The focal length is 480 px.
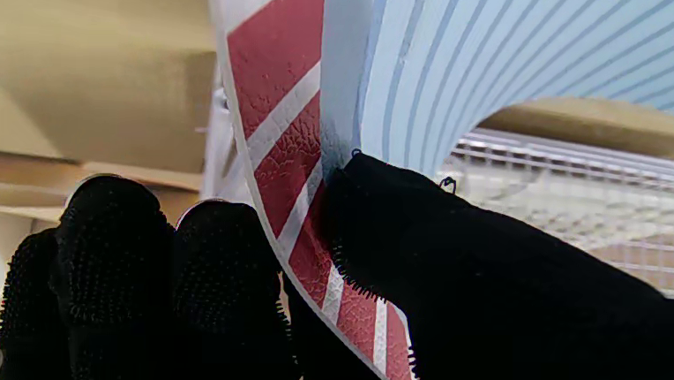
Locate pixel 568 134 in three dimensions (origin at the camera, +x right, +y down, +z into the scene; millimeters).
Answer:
(150, -35, 330)

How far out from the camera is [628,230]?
372 mm

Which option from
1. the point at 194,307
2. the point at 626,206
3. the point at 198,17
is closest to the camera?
the point at 194,307

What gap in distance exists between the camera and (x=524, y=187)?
0.959ft

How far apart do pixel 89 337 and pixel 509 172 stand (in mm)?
252

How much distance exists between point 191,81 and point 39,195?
282mm

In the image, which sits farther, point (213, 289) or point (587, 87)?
point (587, 87)

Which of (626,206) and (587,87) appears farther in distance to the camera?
(626,206)

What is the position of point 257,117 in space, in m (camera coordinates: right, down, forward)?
(-0.014, -0.012, 0.085)

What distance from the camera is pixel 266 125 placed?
88 mm

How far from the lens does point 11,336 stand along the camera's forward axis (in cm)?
8.5

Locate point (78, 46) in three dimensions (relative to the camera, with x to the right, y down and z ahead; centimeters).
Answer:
(-13.6, -7.5, 25.1)

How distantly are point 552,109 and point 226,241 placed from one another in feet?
0.874

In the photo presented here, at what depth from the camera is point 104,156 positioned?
0.435 meters

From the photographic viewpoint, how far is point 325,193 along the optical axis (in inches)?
4.18

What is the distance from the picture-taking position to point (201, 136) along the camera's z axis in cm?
37.6

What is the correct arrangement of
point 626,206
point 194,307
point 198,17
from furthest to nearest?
point 626,206 → point 198,17 → point 194,307

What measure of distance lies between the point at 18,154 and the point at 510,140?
1.480ft

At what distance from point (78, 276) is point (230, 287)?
2.6 centimetres

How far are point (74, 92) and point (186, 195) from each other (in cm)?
22.6

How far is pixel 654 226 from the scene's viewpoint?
0.365 meters

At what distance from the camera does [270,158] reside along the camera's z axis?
3.50 inches

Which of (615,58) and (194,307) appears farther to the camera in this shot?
(615,58)
